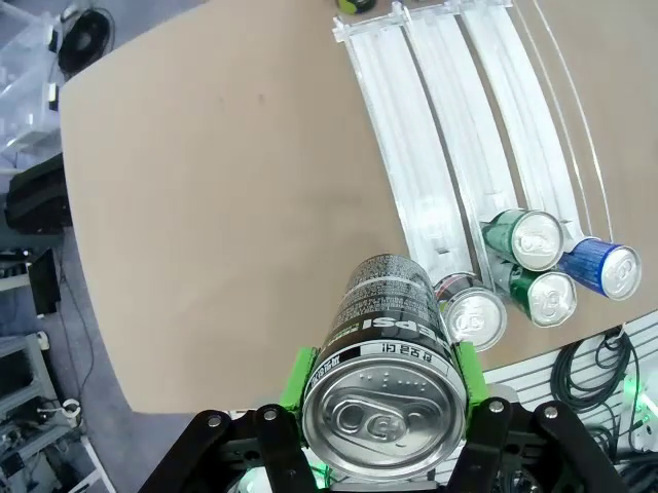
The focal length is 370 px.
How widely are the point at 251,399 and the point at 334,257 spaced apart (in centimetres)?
24.0

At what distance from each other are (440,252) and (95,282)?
20.42 inches

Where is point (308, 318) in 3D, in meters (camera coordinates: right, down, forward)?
(-0.025, 0.086, 0.469)

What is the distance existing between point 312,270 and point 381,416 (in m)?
0.358

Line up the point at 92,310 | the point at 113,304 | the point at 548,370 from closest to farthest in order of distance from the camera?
1. the point at 113,304
2. the point at 548,370
3. the point at 92,310

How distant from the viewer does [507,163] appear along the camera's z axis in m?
0.401

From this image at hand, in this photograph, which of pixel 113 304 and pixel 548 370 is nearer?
pixel 113 304

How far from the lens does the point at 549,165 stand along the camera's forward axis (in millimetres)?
392

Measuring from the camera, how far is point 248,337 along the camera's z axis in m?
0.486

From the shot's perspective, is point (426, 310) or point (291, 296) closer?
point (426, 310)

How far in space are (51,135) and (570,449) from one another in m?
2.199

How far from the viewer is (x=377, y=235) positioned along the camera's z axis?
443mm

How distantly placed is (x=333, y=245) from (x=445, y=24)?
1.040 ft

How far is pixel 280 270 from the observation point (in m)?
0.467

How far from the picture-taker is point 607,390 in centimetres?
54.2

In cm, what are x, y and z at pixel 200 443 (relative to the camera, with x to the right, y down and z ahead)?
(-3.5, 5.3, 9.0)

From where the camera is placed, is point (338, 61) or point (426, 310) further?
point (338, 61)

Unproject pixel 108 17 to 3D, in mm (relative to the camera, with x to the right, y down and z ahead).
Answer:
(-1110, -1180, 1382)

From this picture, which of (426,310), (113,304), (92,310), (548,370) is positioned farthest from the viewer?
(92,310)

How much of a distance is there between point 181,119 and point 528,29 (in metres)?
0.487

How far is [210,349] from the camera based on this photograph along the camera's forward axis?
0.498m

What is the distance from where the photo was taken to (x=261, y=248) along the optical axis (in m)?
0.467

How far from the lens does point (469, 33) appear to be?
0.387 m
